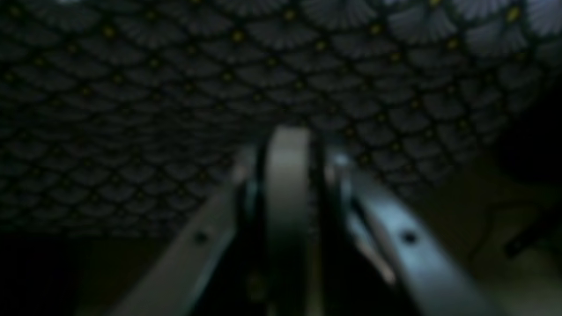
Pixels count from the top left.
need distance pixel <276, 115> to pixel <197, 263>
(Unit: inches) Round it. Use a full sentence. The direct distance between pixel <276, 115> and pixel <197, 263> works out to 10 inches.
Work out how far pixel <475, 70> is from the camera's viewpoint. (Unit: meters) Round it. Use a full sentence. Seen from the camera, pixel <475, 70> lies at a depth of 0.31 meters.
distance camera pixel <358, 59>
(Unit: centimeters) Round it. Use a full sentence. Looking through the camera, pixel <358, 59> is about 24 centimeters away.
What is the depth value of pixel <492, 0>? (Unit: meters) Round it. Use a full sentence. The camera sees pixel <492, 0> at a depth of 0.20 meters.
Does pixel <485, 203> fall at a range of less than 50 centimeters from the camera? no
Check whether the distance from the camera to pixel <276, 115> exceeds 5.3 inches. yes
